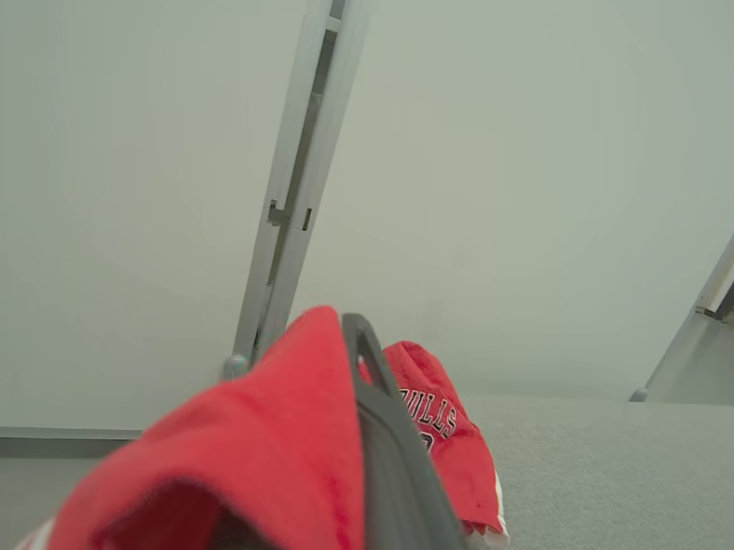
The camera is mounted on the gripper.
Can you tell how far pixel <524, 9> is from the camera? 705 mm
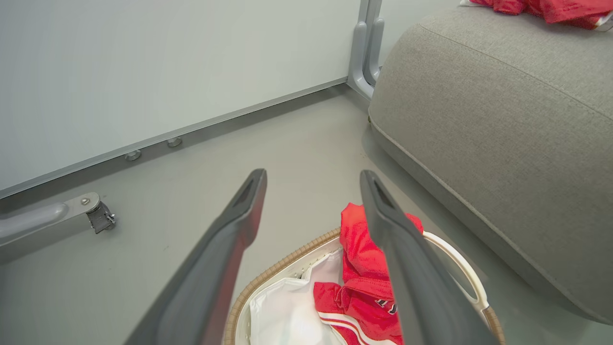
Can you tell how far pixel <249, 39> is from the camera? 519 mm
